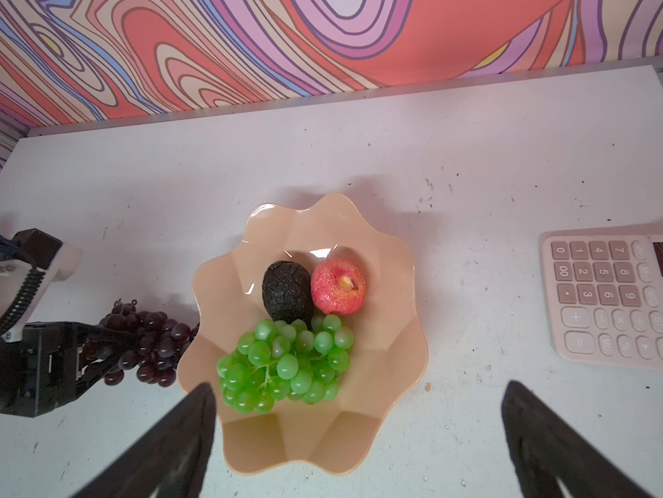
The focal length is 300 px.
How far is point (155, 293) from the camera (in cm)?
40.9
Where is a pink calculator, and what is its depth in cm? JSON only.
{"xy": [655, 301], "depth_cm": 29.8}
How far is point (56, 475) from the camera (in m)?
0.336
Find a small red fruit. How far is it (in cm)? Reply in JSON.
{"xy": [336, 278], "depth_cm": 32.2}
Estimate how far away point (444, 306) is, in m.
0.345
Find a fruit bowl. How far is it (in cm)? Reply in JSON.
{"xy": [324, 434], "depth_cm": 28.5}
